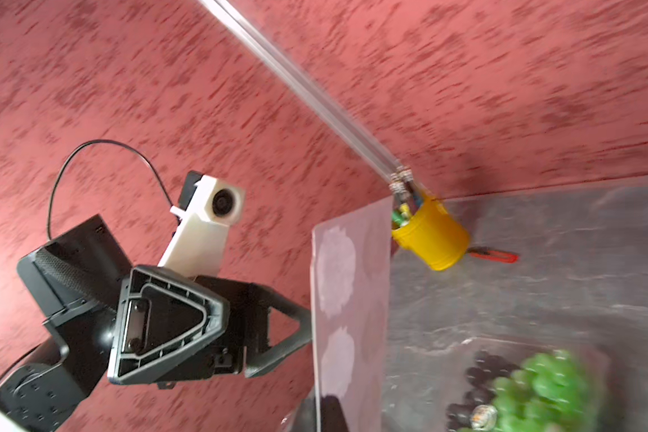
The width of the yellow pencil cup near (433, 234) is 11.7 centimeters.
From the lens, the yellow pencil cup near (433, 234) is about 66.6 centimeters away.
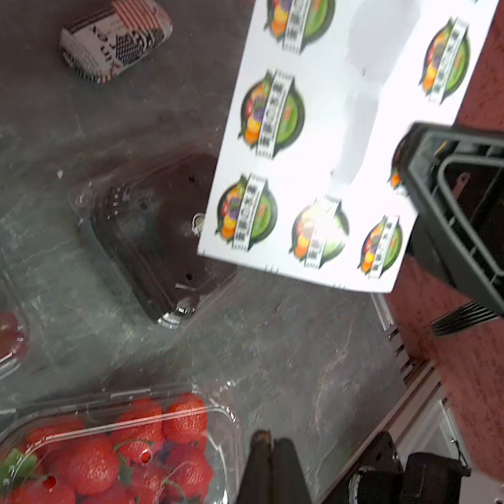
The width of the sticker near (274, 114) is 2.0 centimeters.
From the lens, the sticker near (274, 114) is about 11.5 centimeters away.
